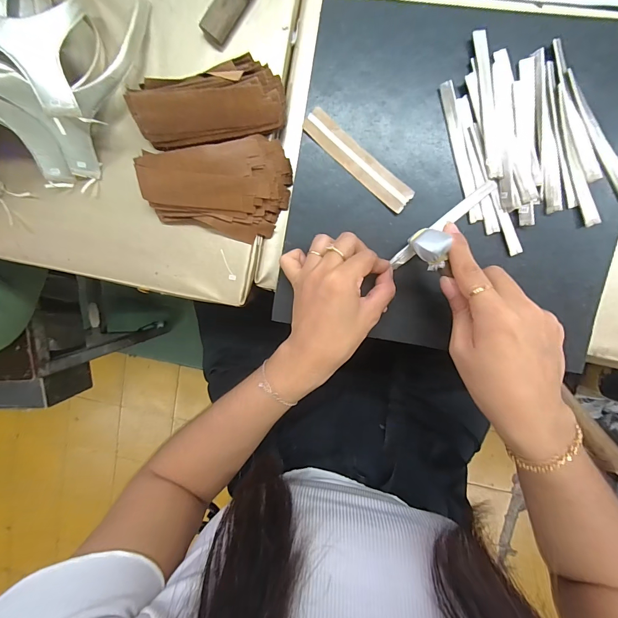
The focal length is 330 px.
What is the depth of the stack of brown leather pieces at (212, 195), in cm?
32.1
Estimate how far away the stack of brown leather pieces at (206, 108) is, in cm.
30.5
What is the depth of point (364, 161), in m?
0.305
